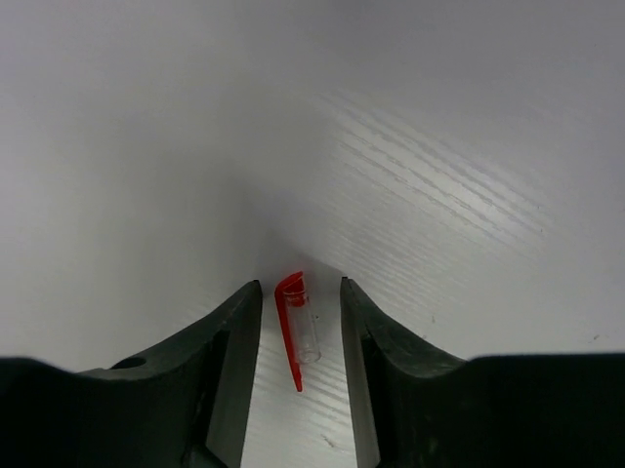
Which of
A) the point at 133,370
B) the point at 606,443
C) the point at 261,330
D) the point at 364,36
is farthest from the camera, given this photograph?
the point at 261,330

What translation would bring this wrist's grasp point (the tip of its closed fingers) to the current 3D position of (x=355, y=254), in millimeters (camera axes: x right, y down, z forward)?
(21, -12, 3)

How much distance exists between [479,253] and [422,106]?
0.205 ft

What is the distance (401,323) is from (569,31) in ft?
0.411

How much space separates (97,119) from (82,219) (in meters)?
0.038

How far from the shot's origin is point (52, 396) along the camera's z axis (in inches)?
1.40

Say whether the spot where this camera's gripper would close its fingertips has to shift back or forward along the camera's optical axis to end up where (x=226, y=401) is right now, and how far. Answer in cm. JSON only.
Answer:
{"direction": "back", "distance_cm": 6.3}

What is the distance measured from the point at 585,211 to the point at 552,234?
1.6 cm

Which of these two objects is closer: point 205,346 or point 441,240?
point 205,346

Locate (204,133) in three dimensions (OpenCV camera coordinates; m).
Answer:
(-0.040, -0.038, 0.139)

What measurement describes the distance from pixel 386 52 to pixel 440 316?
105 millimetres

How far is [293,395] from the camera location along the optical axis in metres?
0.165

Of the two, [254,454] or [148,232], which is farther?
[254,454]

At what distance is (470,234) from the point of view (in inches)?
6.01

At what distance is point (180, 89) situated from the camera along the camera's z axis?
13.6cm

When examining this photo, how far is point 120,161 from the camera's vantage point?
140mm

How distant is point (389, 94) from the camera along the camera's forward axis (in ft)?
0.458

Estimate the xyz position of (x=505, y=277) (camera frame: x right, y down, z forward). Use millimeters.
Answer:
(78, 17, 158)

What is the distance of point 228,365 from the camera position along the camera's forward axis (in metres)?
0.087

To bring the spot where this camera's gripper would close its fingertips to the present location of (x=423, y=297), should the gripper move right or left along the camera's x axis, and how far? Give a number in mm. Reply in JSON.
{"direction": "right", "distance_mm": 50}

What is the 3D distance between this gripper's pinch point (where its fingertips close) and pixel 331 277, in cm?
1.3

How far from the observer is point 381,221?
0.150 m

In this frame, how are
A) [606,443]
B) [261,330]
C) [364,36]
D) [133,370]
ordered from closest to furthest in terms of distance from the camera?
[606,443] < [133,370] < [364,36] < [261,330]

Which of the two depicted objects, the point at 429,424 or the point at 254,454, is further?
the point at 254,454

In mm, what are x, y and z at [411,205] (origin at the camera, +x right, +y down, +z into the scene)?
(37, -12, 149)

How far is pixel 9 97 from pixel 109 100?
0.035 metres

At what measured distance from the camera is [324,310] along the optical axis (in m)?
0.157
